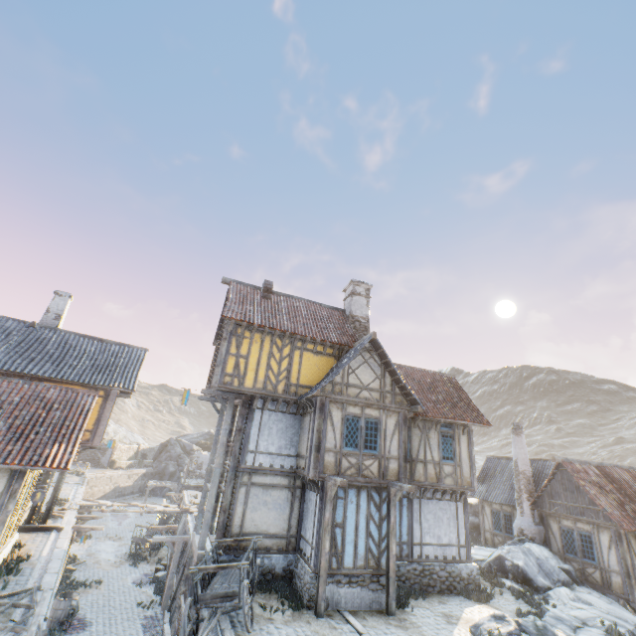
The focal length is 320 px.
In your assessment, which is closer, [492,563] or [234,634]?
[234,634]

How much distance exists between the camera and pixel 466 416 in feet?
52.3

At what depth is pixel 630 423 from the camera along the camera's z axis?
250 feet

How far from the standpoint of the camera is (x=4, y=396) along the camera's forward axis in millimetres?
12727

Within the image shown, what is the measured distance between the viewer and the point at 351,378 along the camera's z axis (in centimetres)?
1384

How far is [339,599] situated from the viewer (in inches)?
433

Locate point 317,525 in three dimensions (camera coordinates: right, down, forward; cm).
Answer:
(-2, 762, 1169)

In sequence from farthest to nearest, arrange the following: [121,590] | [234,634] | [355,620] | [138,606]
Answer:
1. [121,590]
2. [138,606]
3. [355,620]
4. [234,634]

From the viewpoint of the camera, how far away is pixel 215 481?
12.9m

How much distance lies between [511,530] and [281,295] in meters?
21.6

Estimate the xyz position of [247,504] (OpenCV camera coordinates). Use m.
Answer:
(-2.84, 7.55, 12.89)

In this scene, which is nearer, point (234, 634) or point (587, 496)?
point (234, 634)

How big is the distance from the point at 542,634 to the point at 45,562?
1739 centimetres

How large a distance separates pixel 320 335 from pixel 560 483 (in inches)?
657

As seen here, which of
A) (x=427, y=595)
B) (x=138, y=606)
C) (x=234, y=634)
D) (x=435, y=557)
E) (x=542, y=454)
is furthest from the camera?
(x=542, y=454)

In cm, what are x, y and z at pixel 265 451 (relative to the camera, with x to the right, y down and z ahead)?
(-226, 580, 1380)

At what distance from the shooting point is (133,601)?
1666 centimetres

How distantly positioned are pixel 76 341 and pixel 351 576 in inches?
753

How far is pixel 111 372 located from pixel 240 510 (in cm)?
1165

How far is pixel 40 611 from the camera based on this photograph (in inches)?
264

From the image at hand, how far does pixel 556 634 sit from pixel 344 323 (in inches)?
548

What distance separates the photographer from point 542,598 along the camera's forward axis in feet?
43.7

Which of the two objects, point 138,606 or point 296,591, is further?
point 138,606
